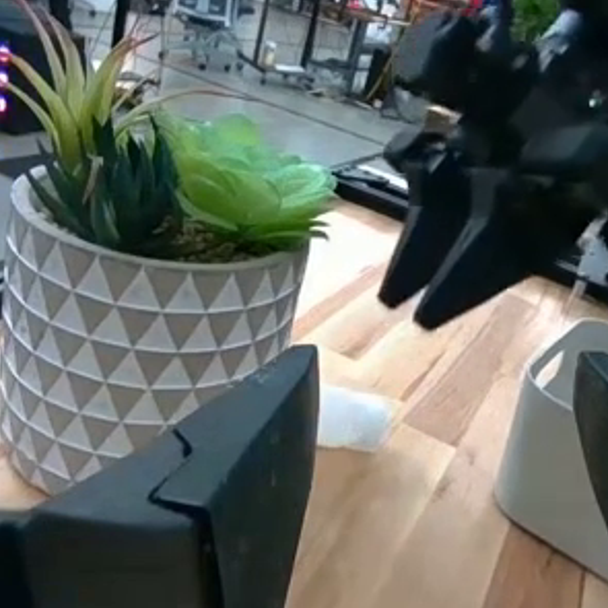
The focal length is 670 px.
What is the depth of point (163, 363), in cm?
26.6
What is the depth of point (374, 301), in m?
0.57
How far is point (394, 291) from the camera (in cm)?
35.6
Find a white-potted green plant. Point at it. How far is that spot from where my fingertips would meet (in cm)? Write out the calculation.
Where the fingertips would meet: at (458, 386), depth ≈ 11.0 cm
White-potted green plant: at (165, 225), depth ≈ 26.7 cm
Forward = object depth − fingertip depth = 26.7 − 11.0 = 15.7 cm
Right of the fingertips ≈ -10.3 cm
Down from the fingertips ≈ -3.7 cm
Distance = √(forward² + right² + down²) = √(15.7² + (-10.3)² + (-3.7)²) = 19.1 cm
